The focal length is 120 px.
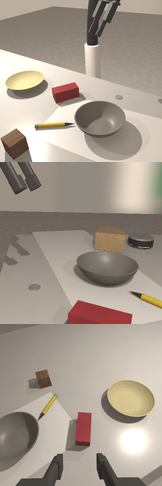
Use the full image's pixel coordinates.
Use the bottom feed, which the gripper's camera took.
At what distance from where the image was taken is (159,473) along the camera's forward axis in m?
0.891

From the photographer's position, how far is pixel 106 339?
25.68 inches

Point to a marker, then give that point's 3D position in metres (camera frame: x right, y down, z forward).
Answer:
[48,406], at (-0.111, 0.004, 0.409)

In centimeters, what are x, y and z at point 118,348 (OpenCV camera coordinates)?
(18.4, -27.6, 60.6)

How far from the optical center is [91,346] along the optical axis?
61.9 cm

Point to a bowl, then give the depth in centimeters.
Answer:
(12,436), 35.8 centimeters

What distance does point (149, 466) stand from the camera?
314 millimetres

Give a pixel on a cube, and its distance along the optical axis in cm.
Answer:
(43, 379), 43.7 cm

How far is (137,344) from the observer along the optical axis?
0.621m

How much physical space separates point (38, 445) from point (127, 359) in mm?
507

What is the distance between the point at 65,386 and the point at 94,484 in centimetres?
33.4

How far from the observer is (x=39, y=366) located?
541 mm

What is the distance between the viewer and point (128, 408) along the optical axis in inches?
16.03

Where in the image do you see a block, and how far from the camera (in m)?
(83, 429), 0.330 m

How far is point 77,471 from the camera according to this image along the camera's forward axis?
30.9cm

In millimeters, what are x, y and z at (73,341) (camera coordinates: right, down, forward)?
(-40, -334, 648)

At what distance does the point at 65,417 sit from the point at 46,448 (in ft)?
0.366

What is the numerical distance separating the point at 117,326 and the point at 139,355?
0.938 ft
